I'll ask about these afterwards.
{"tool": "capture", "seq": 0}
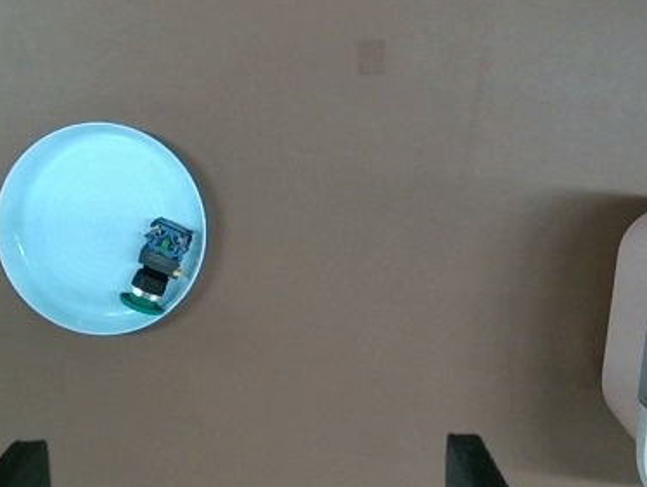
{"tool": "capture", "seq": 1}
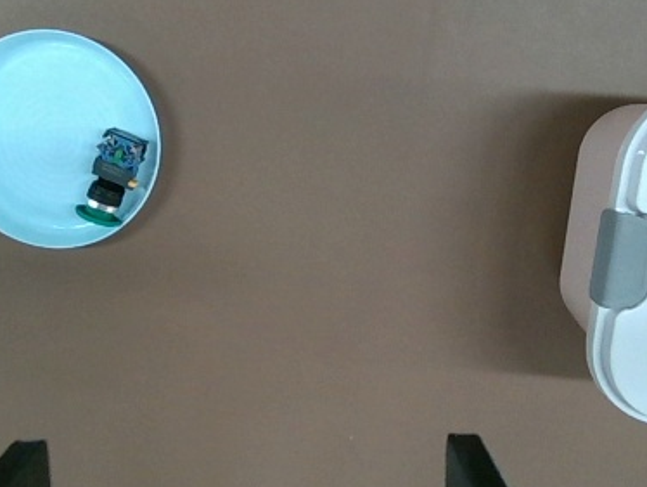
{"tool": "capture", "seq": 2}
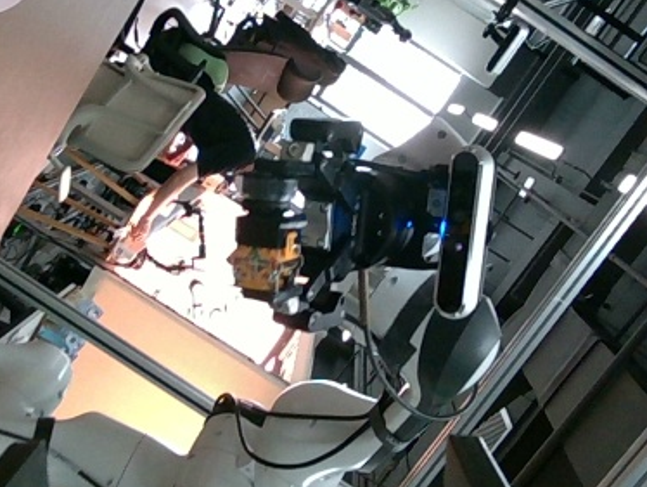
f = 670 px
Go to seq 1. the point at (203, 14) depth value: 0.541 metres
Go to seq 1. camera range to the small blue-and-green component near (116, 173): 0.545 metres
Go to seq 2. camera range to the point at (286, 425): 0.799 metres
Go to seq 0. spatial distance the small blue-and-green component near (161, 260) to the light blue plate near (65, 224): 0.102 metres
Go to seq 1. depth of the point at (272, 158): 0.576 metres
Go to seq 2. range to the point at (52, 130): 1.431 metres
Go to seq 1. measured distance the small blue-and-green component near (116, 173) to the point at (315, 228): 0.176 metres
